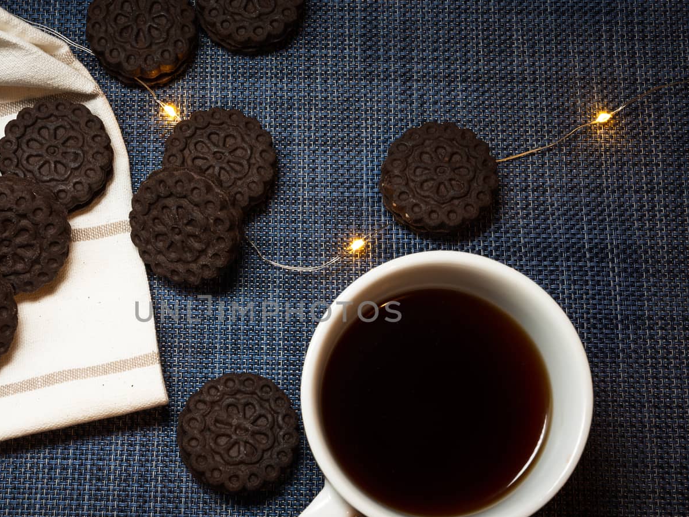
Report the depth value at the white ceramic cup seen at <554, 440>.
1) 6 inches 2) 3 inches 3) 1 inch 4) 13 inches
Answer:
4
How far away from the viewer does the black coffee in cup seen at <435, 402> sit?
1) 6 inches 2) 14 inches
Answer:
2
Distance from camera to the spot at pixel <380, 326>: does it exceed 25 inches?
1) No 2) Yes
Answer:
1
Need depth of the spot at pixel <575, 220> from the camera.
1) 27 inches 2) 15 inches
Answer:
2
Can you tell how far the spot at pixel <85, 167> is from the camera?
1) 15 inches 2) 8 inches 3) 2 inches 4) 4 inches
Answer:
1
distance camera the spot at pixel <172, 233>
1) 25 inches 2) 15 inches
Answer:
2
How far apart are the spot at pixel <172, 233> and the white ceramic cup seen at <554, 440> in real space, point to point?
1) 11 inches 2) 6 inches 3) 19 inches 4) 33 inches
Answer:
2
